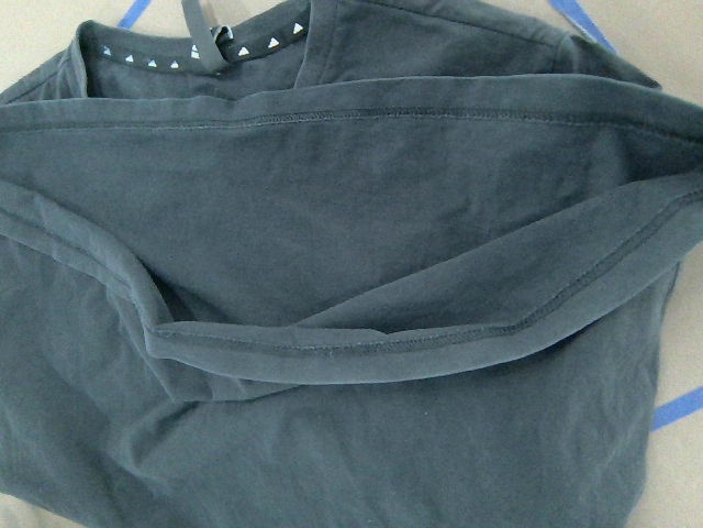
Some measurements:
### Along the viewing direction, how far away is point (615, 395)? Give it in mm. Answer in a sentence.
The distance from the camera to point (615, 395) is 251mm.

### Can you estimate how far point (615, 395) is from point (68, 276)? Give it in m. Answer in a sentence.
The direct distance between point (68, 276) and point (615, 395) works out to 0.389m.

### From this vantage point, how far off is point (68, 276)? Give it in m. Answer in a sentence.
The estimated depth of point (68, 276) from the camera is 0.401m.

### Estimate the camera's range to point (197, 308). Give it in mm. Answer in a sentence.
The camera is separated from point (197, 308) by 344mm.

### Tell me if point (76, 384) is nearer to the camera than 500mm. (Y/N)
Y

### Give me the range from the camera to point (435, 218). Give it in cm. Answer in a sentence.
Point (435, 218) lies at roughly 28.3cm from the camera.

